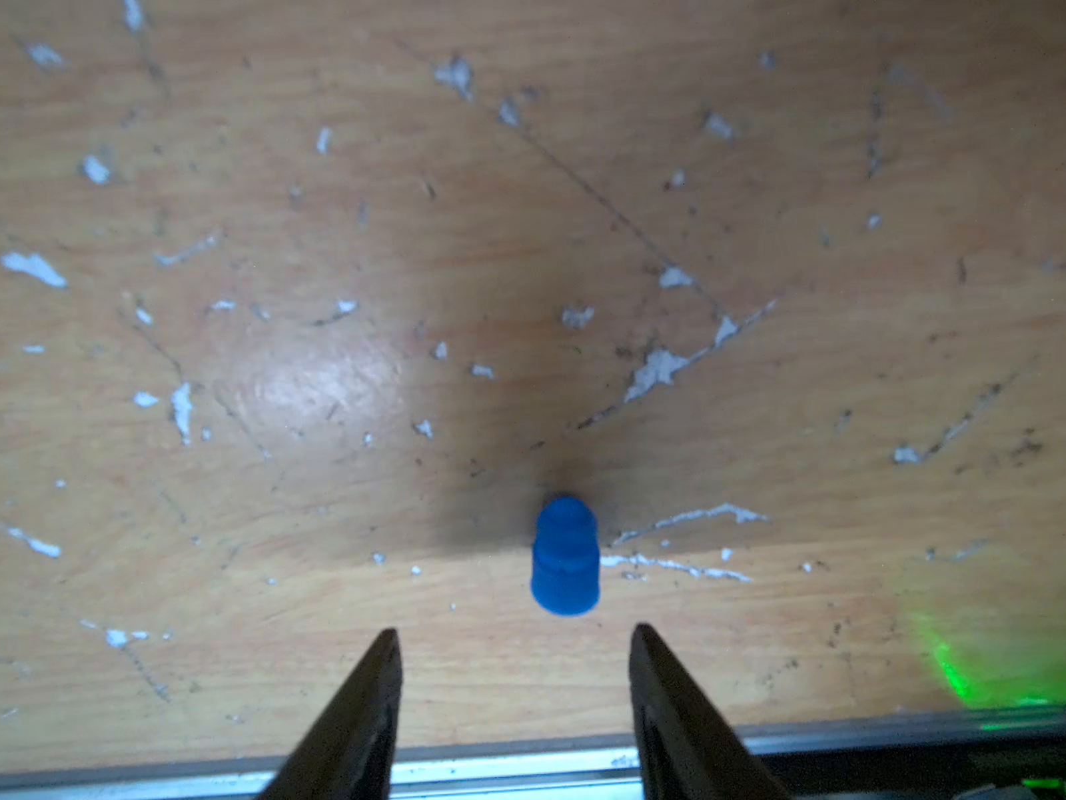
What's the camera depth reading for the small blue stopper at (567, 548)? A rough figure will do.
About 9 cm.
